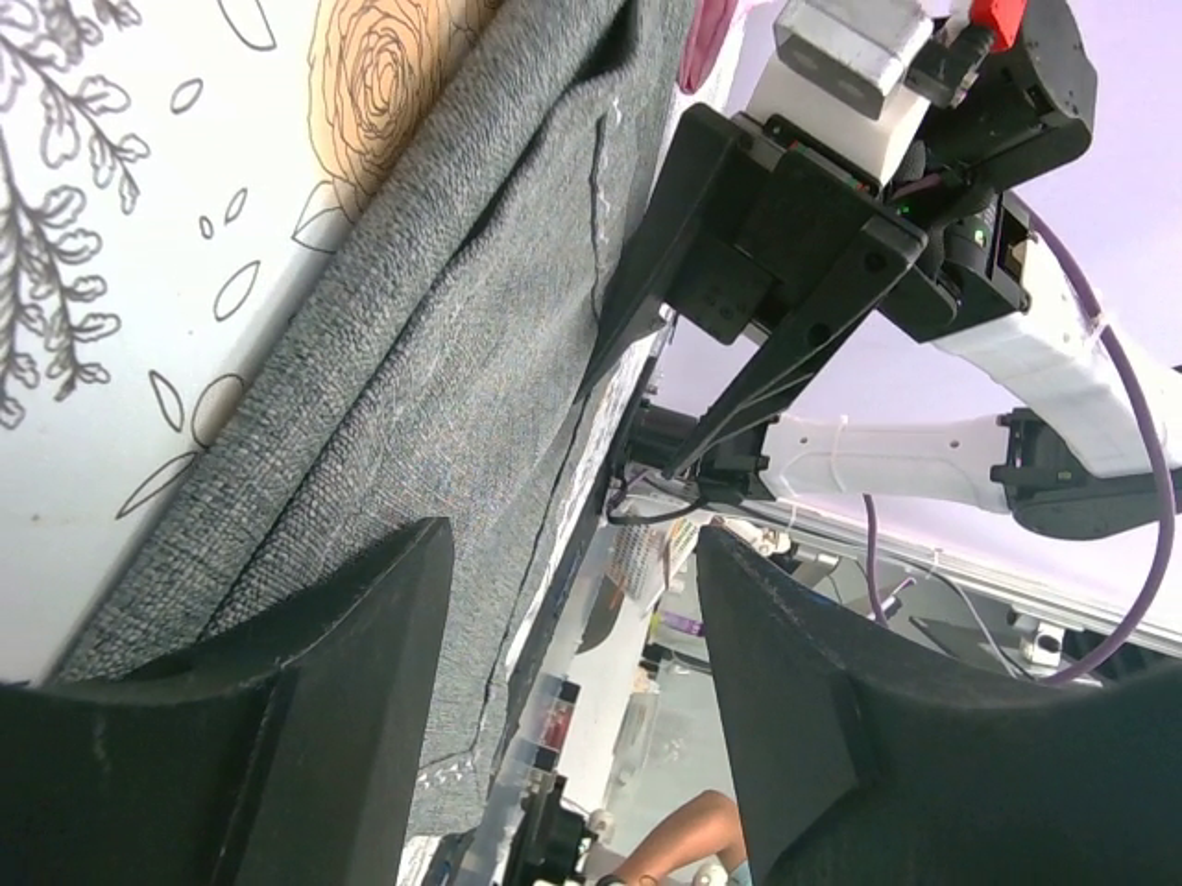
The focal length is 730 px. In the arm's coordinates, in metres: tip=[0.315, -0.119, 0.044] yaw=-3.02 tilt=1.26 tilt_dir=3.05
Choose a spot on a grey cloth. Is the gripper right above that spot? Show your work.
Grey cloth: at (412, 397)
Going straight down, the gripper lands at: (428, 492)
Error right in the image ≈ 0.004 m
Error up in the image ≈ 0.032 m
Image right, in the arm's axes = (cos(yaw), sin(yaw)) = (cos(-3.02), sin(-3.02)) = (-0.993, -0.121)
Image up, in the arm's axes = (-sin(yaw), cos(yaw)) = (0.121, -0.993)
Move = error right × image right + error up × image up = 0.004 × (-0.993, -0.121) + 0.032 × (0.121, -0.993) = (0.000, -0.032) m
New position = tip + move = (0.315, -0.119) + (0.000, -0.032) = (0.315, -0.151) m
Length of the move = √(0.000² + (-0.032)²) = 0.032 m
Lined up (within 0.02 m)? 0.032 ≥ 0.02, so no
